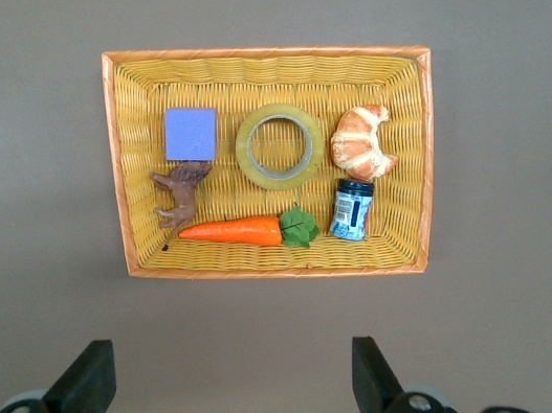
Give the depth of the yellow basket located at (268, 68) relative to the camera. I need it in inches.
Close to 19.6 in.

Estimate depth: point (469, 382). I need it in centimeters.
It's about 63.6 cm away.

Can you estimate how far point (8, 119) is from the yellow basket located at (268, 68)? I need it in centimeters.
I get 36.3 cm.

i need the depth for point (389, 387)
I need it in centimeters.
Maybe 11.8 cm.

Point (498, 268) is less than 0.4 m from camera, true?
No

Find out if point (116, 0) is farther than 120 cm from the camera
No

